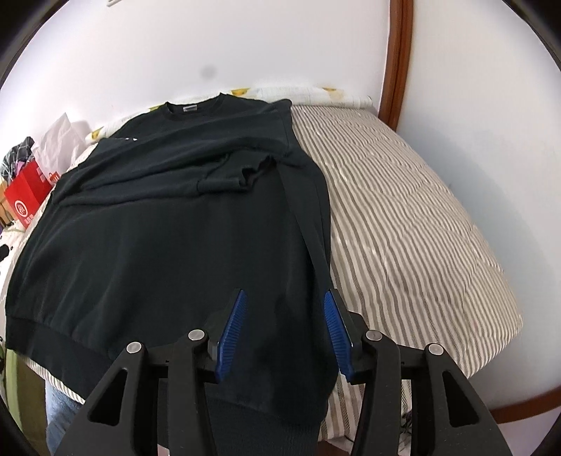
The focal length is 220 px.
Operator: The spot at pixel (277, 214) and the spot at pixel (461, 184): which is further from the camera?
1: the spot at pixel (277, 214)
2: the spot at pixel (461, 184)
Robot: 2
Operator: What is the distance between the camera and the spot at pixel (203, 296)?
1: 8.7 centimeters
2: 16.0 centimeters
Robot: 2
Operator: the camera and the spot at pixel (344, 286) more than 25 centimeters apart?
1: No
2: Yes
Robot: 1
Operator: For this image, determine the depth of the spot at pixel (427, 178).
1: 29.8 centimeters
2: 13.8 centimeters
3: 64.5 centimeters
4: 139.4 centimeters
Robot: 1
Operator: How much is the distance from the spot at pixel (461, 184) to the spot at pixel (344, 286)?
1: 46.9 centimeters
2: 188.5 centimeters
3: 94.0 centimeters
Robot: 1
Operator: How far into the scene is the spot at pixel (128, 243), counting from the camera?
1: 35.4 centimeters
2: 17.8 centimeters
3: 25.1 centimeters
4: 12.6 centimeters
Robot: 2
